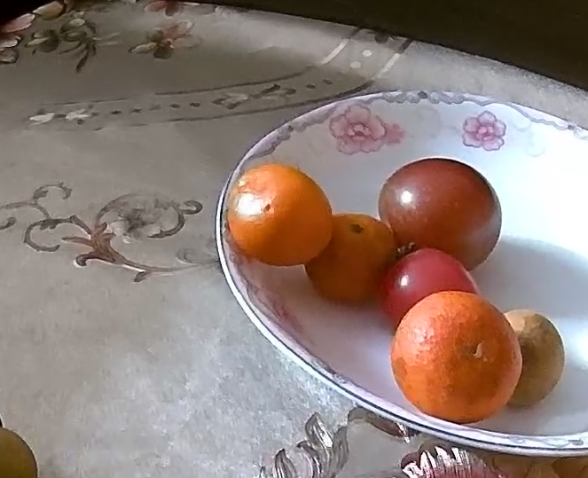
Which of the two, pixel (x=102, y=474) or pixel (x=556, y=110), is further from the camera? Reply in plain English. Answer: From the camera's viewpoint, the farther of pixel (x=102, y=474) and pixel (x=556, y=110) is pixel (x=556, y=110).
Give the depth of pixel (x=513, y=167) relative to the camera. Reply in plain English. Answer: Pixel (x=513, y=167) sits 28.0 centimetres from the camera.
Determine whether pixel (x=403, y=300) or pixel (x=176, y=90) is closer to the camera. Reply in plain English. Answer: From the camera's viewpoint, the closer of pixel (x=403, y=300) and pixel (x=176, y=90) is pixel (x=403, y=300).
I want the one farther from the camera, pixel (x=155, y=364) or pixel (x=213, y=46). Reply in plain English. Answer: Between pixel (x=155, y=364) and pixel (x=213, y=46), the object deeper in the scene is pixel (x=213, y=46).
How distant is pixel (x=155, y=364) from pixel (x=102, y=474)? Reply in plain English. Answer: Going straight from pixel (x=102, y=474) to pixel (x=155, y=364) covers 4.4 centimetres.
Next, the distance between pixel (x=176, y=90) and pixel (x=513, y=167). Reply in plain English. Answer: Pixel (x=176, y=90) and pixel (x=513, y=167) sit about 18.5 centimetres from each other.
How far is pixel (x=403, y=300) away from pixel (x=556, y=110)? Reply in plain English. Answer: A string stretched from pixel (x=403, y=300) to pixel (x=556, y=110) would measure 19.7 centimetres.
